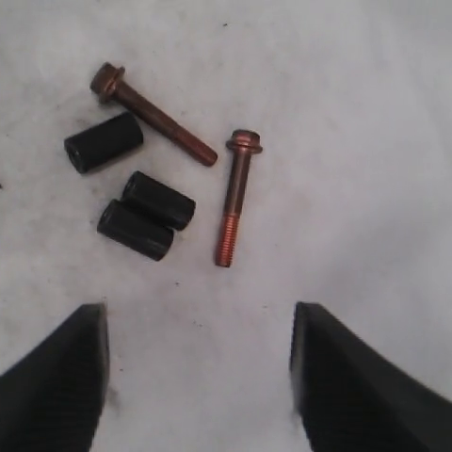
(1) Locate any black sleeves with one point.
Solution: (158, 200)
